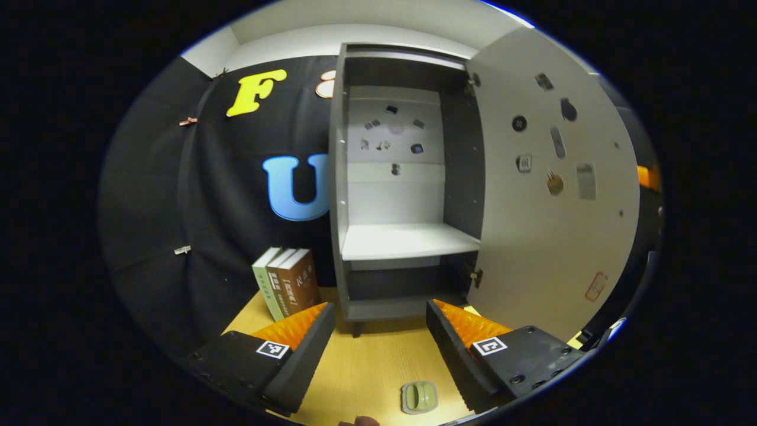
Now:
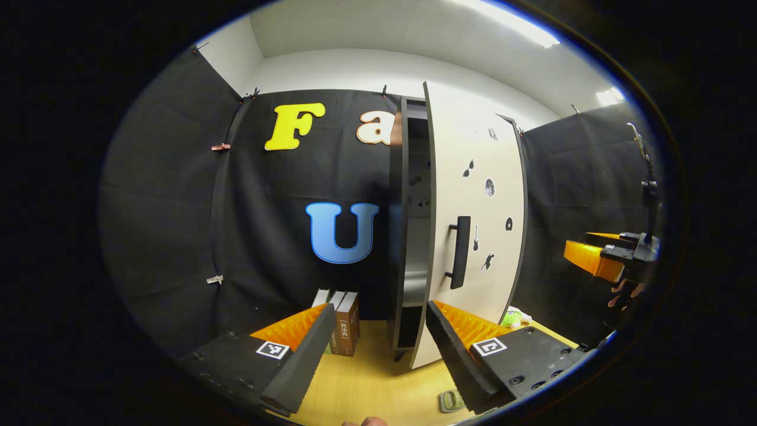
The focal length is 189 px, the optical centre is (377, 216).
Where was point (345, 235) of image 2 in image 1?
[303, 188]
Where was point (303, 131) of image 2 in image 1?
[263, 95]
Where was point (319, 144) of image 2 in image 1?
[278, 103]
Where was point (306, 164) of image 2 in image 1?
[265, 123]
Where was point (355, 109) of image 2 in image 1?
[317, 70]
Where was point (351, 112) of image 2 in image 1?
[312, 73]
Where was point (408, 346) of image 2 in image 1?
[362, 316]
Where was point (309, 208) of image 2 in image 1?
[265, 164]
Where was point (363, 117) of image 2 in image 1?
[324, 76]
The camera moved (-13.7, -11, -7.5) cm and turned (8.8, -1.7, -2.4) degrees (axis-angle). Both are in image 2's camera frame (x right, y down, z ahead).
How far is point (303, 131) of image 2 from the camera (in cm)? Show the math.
In image 1: (263, 95)
Lens distortion: too large to triangulate
Depth ≈ 76.6 cm
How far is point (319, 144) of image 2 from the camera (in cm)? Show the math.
In image 1: (278, 103)
Lens distortion: too large to triangulate
Depth ≈ 79.2 cm
